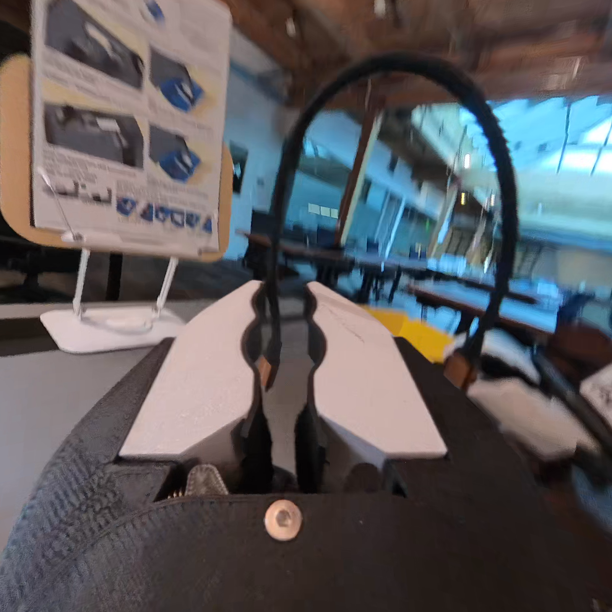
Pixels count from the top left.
What's the depth of the spot at (341, 439) in this frame? 6.7 cm from the camera.
depth check: the spot at (502, 203) vs the spot at (367, 131), which is farther The spot at (367, 131) is deeper.
How far is the spot at (370, 39) from where the picture was taken? That's 409.5 cm.
what is distance between the spot at (221, 304) and the spot at (367, 131) Looks like 550.6 cm.
